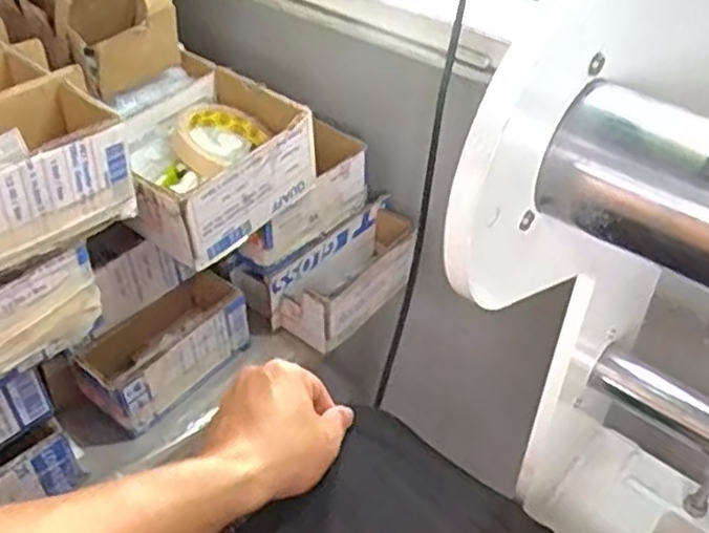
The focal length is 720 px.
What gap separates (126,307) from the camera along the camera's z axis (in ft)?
2.239

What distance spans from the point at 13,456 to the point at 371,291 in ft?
1.241

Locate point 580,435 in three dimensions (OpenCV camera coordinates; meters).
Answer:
(0.208, 0.156, 0.667)

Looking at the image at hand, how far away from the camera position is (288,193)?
2.202 feet

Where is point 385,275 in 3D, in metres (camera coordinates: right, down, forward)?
(0.034, 0.010, 0.792)

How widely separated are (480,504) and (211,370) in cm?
32.9

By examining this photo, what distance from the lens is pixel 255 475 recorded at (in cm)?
42.0

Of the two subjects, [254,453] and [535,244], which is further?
[254,453]

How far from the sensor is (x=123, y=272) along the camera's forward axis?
0.656 m

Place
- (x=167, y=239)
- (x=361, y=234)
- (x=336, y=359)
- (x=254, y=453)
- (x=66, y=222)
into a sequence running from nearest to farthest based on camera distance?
(x=254, y=453)
(x=66, y=222)
(x=167, y=239)
(x=361, y=234)
(x=336, y=359)

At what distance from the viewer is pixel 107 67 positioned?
25.68 inches

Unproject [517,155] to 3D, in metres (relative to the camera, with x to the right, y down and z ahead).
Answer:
(0.050, -0.034, 0.222)

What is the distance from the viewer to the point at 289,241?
736 mm

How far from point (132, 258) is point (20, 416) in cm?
16.2

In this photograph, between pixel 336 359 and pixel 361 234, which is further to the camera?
pixel 336 359

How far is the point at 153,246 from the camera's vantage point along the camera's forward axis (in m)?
0.664

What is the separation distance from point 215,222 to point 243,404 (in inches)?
7.66

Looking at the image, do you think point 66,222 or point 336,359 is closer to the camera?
point 66,222

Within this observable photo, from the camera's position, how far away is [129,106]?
2.298 ft

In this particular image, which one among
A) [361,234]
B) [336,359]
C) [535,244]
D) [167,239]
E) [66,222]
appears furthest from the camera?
[336,359]

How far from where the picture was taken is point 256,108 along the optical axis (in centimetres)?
67.2

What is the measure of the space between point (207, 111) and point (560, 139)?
0.507 m

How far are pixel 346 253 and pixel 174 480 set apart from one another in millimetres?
469
